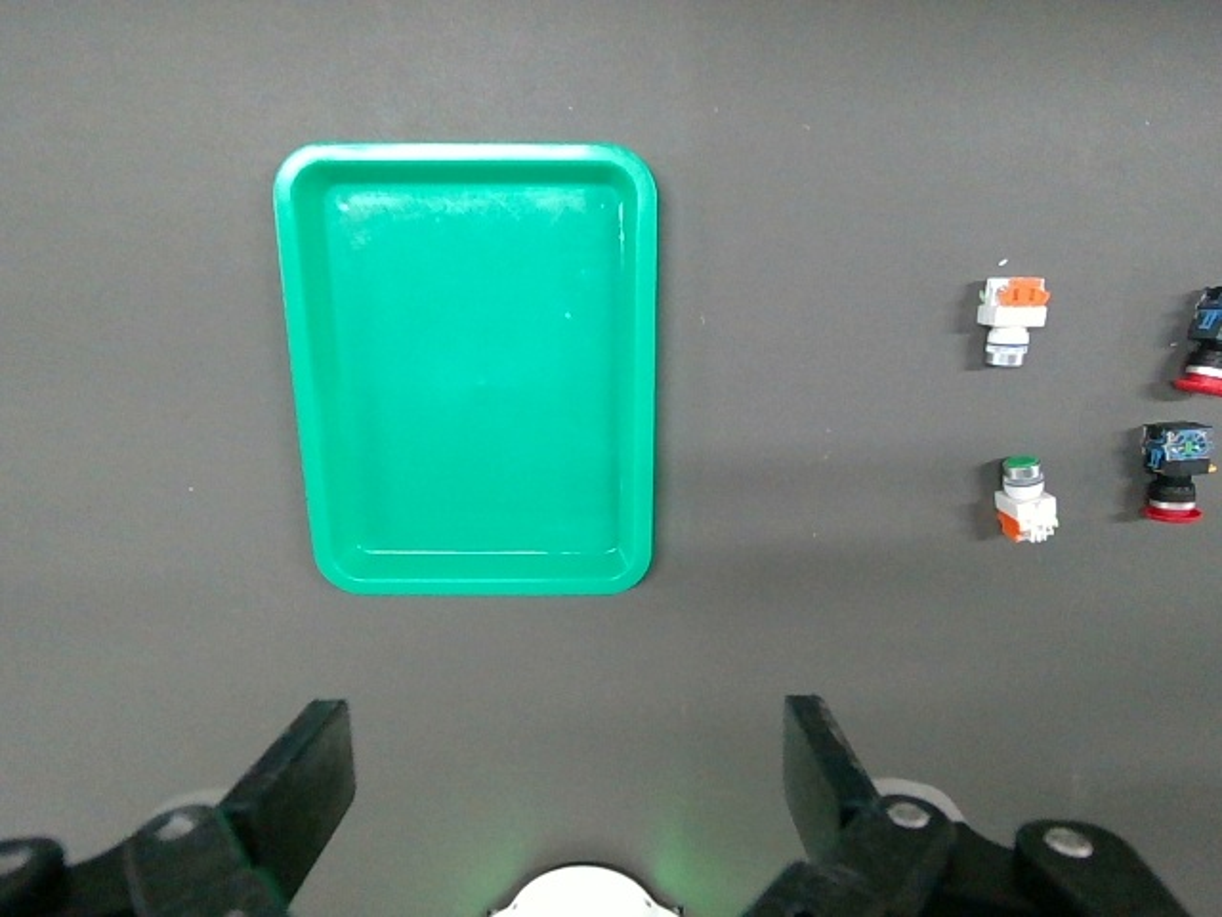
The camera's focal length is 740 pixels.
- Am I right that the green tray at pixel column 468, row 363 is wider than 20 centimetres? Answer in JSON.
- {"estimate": true}
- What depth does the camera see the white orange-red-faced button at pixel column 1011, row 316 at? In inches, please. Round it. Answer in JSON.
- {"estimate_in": 21}
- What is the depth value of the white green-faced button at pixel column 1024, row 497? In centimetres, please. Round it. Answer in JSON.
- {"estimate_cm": 56}
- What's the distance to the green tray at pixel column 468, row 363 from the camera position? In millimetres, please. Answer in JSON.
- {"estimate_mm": 563}
